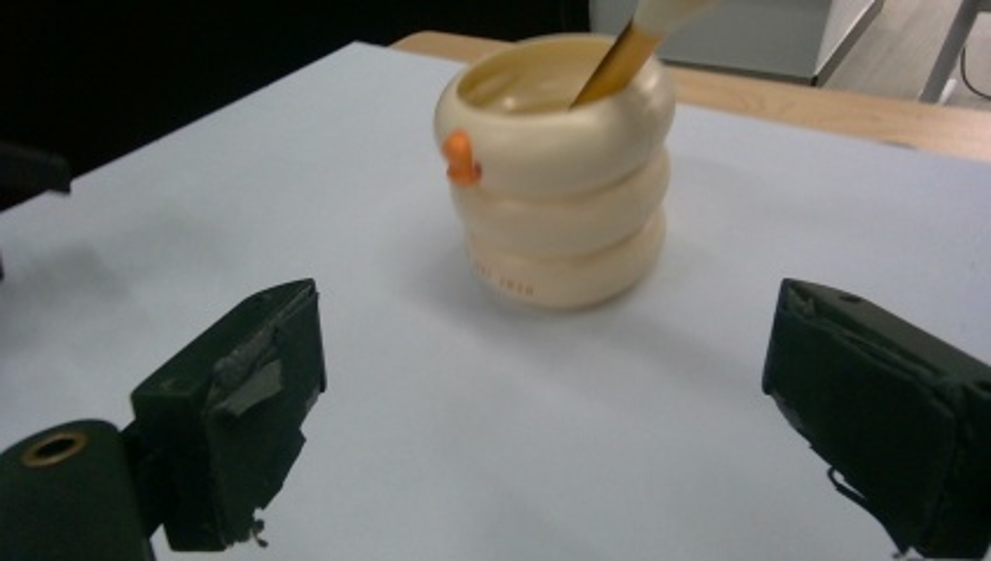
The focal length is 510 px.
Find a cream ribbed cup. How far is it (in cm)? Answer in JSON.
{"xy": [557, 188], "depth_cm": 19.3}
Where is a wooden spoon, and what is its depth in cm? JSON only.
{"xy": [625, 45], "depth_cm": 17.2}
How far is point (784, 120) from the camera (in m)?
0.370
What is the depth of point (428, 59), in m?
0.525
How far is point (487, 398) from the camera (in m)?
0.222
